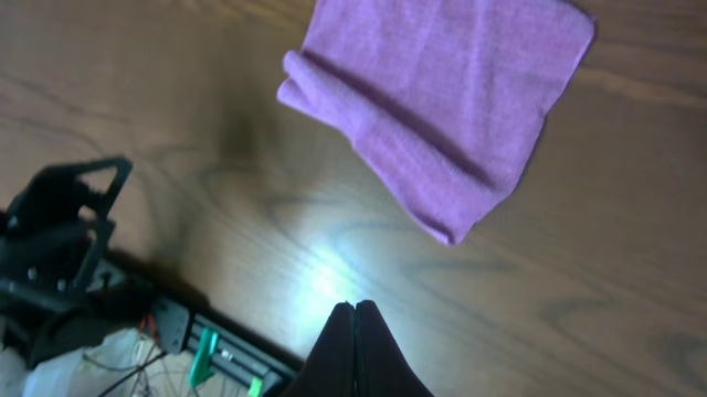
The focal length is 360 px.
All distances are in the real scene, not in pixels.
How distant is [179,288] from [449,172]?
40.9cm

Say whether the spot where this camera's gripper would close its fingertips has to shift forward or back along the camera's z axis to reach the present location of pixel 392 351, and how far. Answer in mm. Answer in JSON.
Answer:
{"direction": "back", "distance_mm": 28}

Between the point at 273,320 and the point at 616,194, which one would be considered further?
the point at 273,320

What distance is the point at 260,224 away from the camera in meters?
0.465

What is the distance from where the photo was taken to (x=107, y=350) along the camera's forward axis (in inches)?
21.82

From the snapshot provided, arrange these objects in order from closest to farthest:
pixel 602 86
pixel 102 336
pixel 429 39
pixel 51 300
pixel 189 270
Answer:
pixel 51 300 → pixel 602 86 → pixel 429 39 → pixel 102 336 → pixel 189 270

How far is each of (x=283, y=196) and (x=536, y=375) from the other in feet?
1.099

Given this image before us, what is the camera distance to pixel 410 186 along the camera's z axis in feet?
1.270

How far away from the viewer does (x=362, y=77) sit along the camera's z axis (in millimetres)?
411

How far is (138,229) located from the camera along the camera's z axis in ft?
1.786

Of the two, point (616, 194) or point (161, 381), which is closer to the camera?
point (616, 194)

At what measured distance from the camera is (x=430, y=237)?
0.385m

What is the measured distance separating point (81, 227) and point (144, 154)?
259mm

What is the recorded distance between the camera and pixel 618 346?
0.323 metres

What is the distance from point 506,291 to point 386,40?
0.977 feet

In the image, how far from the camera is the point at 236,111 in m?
0.476

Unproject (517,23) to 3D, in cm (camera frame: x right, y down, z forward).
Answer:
(16.6, -17.2, 35.2)

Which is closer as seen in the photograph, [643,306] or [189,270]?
[643,306]

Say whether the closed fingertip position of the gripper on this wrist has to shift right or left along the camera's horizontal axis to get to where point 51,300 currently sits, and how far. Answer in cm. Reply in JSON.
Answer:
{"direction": "left", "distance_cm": 25.8}

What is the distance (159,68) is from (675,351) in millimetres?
686

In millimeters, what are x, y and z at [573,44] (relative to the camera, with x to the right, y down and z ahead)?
(210, -144, 334)

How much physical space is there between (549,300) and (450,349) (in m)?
0.111

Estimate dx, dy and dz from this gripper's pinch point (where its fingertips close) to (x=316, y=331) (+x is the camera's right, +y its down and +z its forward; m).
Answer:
(-0.041, 0.129, 0.341)

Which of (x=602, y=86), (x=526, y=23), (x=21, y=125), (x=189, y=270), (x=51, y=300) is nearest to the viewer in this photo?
(x=51, y=300)

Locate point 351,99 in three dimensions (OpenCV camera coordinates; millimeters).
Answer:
(2, -111, 407)

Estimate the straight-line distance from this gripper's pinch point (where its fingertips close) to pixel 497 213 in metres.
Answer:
0.305

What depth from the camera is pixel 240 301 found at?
1.565 feet
